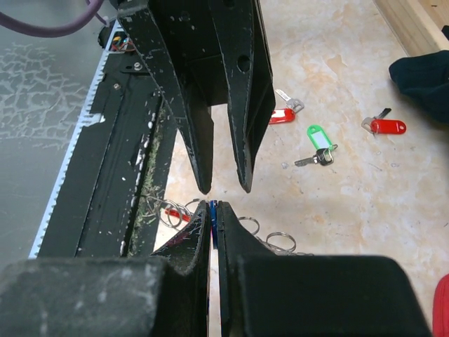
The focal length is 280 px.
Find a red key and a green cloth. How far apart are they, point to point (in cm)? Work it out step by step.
Red key: pixel (387, 126), depth ~ 38.3 cm
Green cloth: pixel (419, 77), depth ~ 36.8 cm
Offset across the image ~ 7.3 cm
Depth offset = 38.3 - 36.8 = 1.5 cm
Total distance = sqrt(offset across the image**2 + depth offset**2) = sqrt(7.3**2 + 1.5**2) = 7.5 cm
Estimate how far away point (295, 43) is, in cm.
46.8
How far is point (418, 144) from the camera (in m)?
0.374
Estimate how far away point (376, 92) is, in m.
0.414
